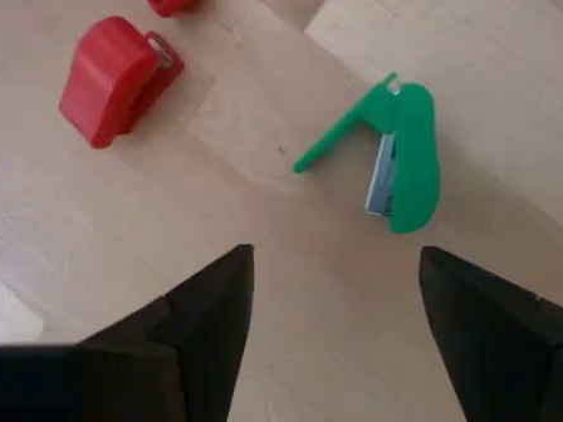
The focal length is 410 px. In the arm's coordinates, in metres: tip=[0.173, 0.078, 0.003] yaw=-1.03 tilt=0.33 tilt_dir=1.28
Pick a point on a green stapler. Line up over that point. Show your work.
Green stapler: pixel (386, 158)
Going straight down, the gripper lands at: (347, 253)
Offset right in the image ≈ 0.010 m
Offset up in the image ≈ 0.029 m
Image right, in the arm's axes = (cos(yaw), sin(yaw)) = (cos(-1.03), sin(-1.03)) = (0.515, -0.857)
Image up, in the arm's axes = (-sin(yaw), cos(yaw)) = (0.857, 0.515)
Move = offset right × image right + offset up × image up = 0.010 × (0.515, -0.857) + 0.029 × (0.857, 0.515) = (0.030, 0.006) m
New position = tip + move = (0.173, 0.078) + (0.030, 0.006) = (0.203, 0.084) m
Distance to move = √(0.030² + 0.006²) = 0.031 m
Already lined up (within 0.02 m)? 0.031 ≥ 0.02, so no
